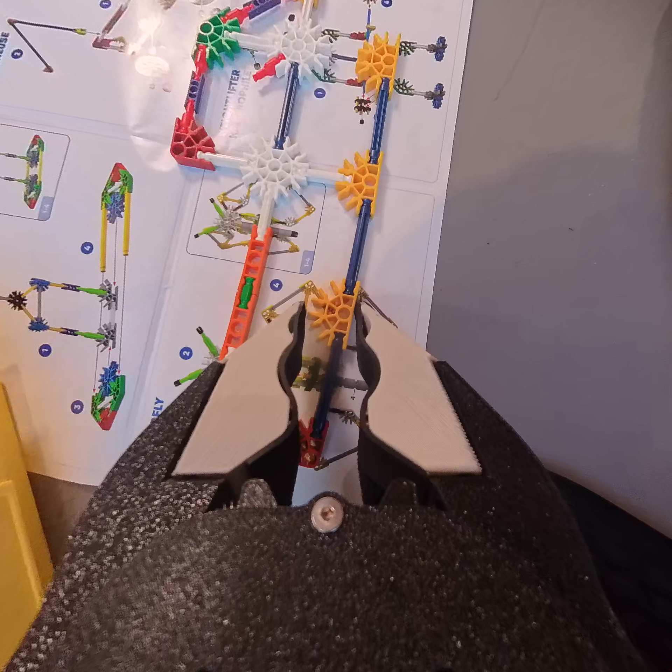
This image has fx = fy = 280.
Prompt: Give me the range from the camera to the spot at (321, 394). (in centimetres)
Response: roughly 14.6 centimetres

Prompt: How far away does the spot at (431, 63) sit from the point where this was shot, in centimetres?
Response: roughly 17.1 centimetres

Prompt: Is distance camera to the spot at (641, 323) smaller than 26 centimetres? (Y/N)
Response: Y

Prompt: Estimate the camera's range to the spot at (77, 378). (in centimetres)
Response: roughly 14.8 centimetres

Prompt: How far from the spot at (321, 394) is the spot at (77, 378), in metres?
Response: roughly 0.129 metres

